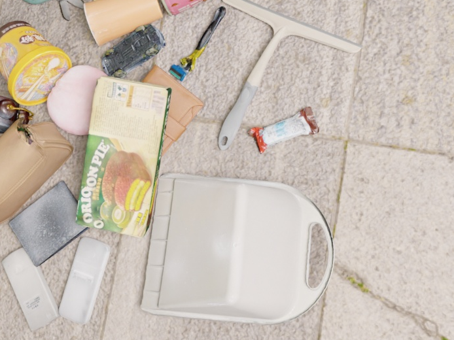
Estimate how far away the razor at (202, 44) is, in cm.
100.6
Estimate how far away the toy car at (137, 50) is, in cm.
103.7
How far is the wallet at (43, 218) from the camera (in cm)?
102.3
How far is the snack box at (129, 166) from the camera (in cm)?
94.9
